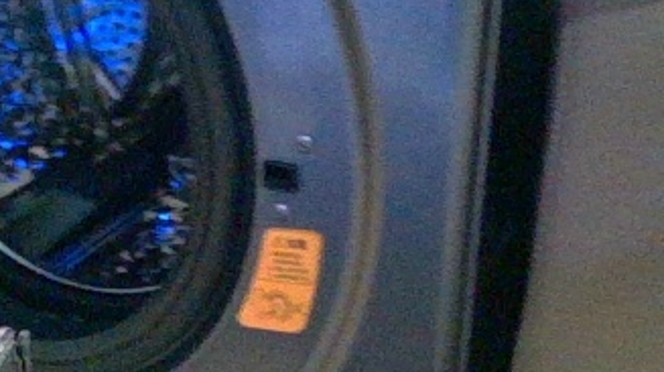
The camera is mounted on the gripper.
The left-right offset of the orange sticker with respect to the end effector is 5 millimeters left.
Moving straight along its axis, the tool tip reaches the level of the orange sticker after 246 millimeters.
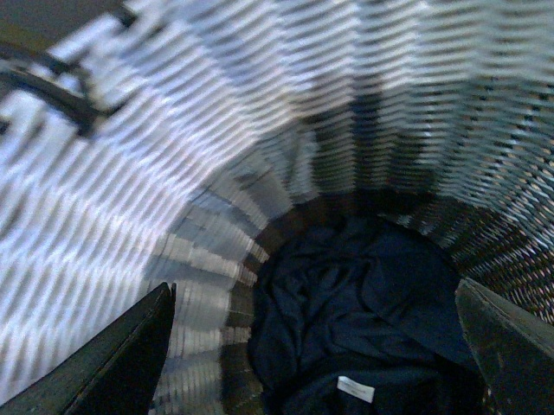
The left-right offset of the woven basket near [157, 173] with respect to the end effector is 83 millimeters left.
Moving straight along its axis, the tool tip reaches the level of the woven basket near [157, 173] after 120 millimeters.
